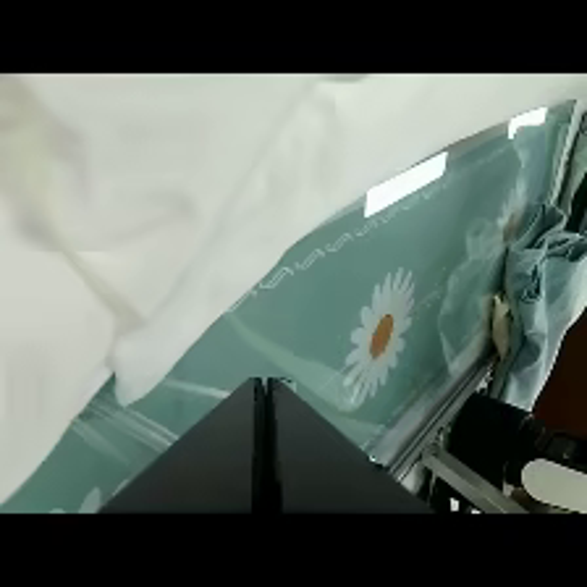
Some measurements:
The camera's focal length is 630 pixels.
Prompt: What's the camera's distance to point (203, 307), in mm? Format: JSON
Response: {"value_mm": 321}

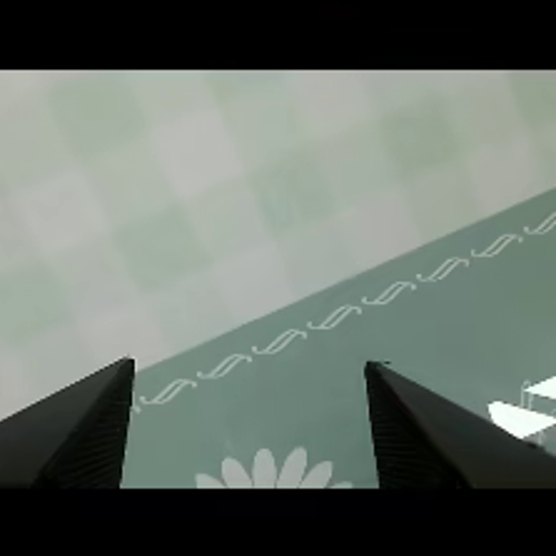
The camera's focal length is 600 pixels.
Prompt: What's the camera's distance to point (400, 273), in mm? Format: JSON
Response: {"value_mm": 350}

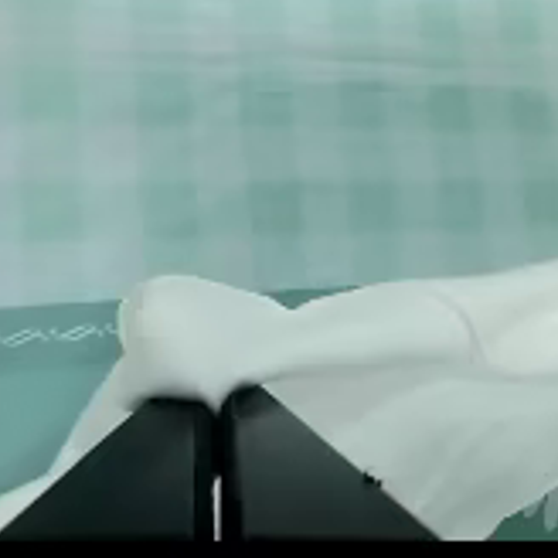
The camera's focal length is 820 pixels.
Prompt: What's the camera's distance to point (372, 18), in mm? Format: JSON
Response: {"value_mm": 631}

